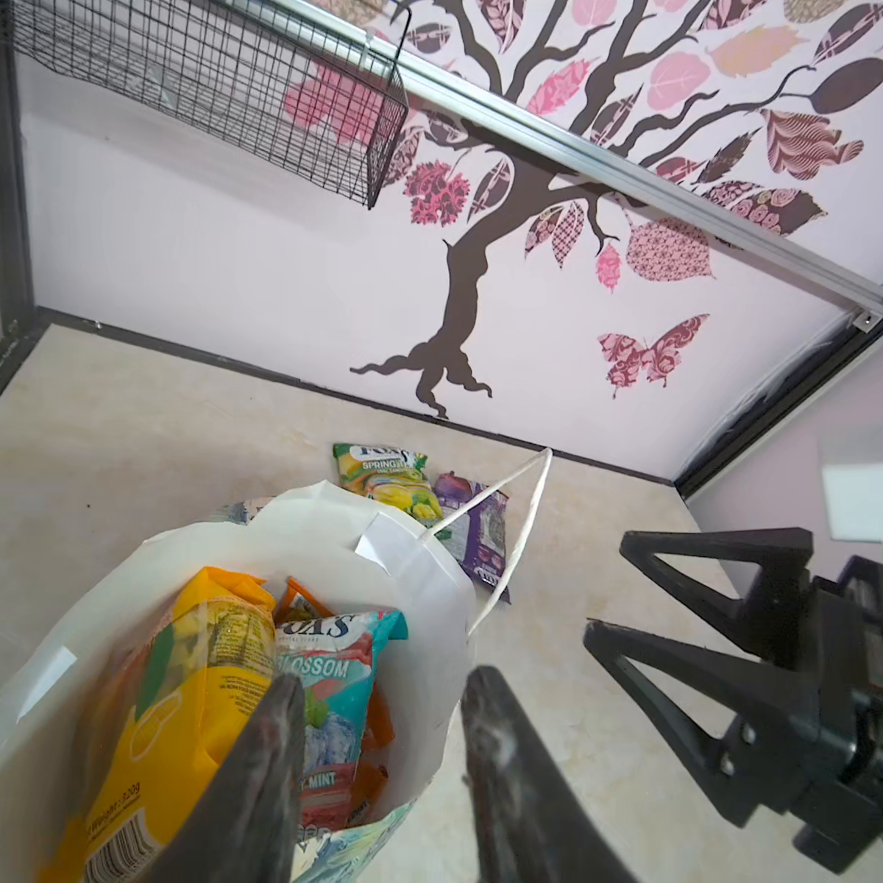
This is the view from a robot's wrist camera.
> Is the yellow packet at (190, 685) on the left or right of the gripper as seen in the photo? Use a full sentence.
Relative to my fingers, the yellow packet at (190, 685) is on my left.
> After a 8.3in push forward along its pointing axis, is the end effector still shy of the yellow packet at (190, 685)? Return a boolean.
False
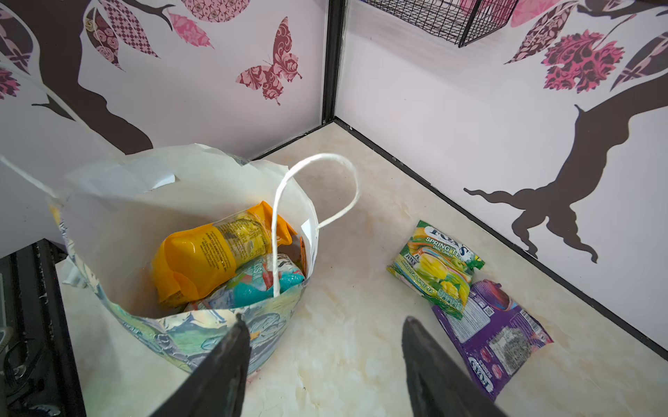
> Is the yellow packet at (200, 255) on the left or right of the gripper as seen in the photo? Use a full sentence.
Relative to my fingers, the yellow packet at (200, 255) is on my left.
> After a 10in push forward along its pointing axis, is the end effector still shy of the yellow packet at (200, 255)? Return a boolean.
False
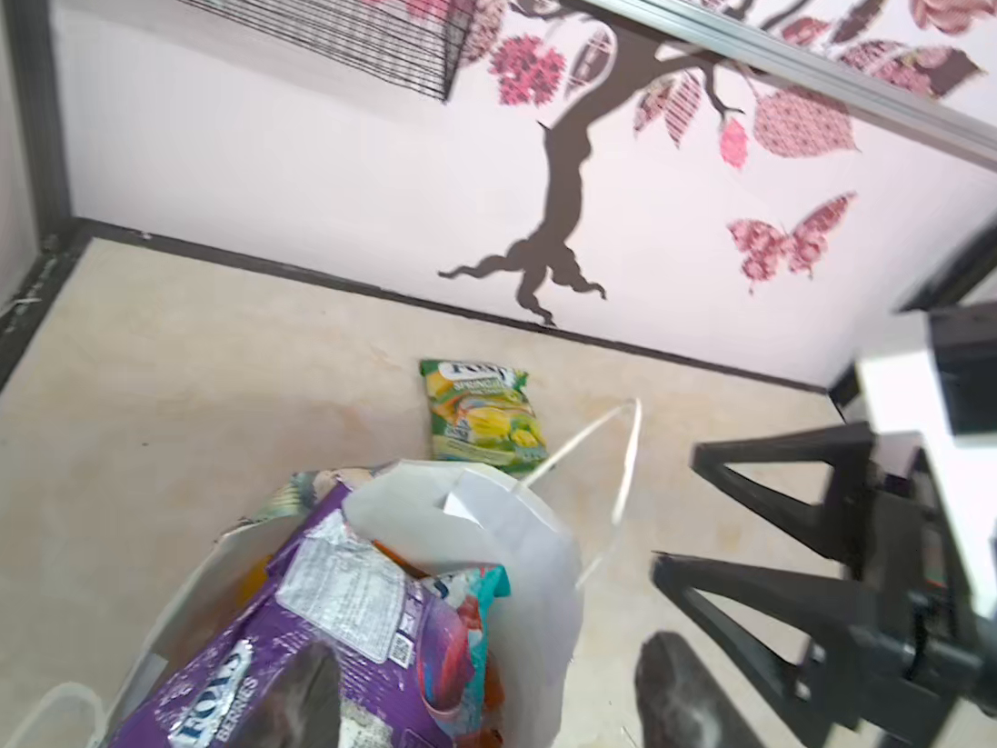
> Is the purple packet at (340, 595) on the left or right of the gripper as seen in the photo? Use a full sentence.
Relative to my fingers, the purple packet at (340, 595) is on my left.
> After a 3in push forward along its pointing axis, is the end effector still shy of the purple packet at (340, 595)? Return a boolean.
True
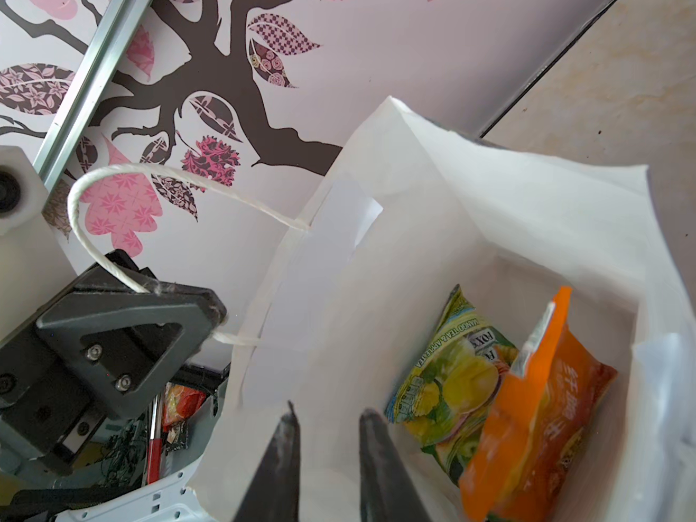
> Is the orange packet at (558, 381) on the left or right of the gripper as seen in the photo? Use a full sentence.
Relative to my fingers, the orange packet at (558, 381) is on my right.
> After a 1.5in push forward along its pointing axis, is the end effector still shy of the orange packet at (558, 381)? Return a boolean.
True
